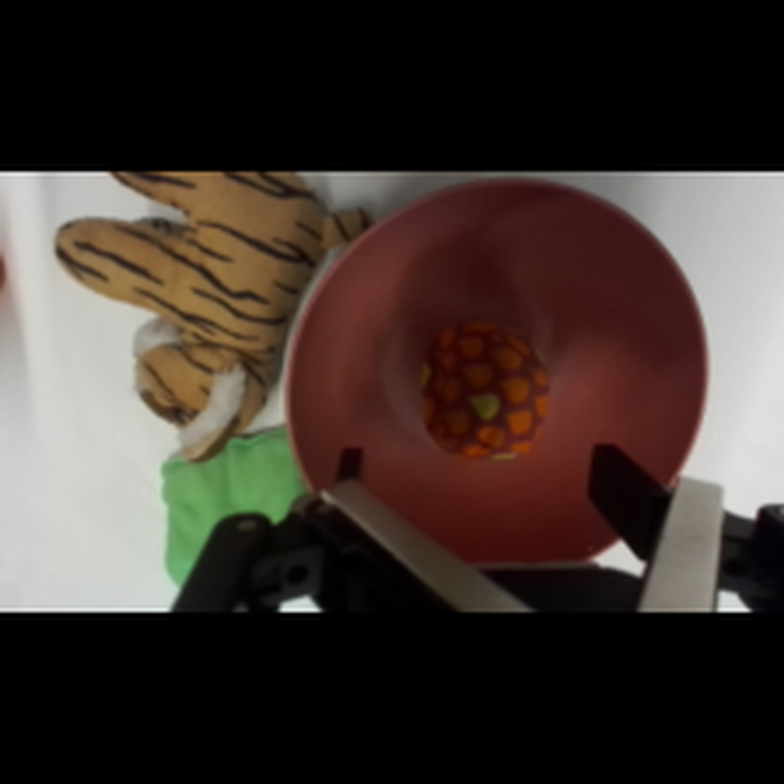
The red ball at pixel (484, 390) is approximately 0.064 meters in width.
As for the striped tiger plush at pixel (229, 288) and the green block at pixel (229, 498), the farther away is the green block.
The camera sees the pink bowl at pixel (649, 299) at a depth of 0.178 meters.
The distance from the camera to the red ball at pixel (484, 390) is 0.218 meters.
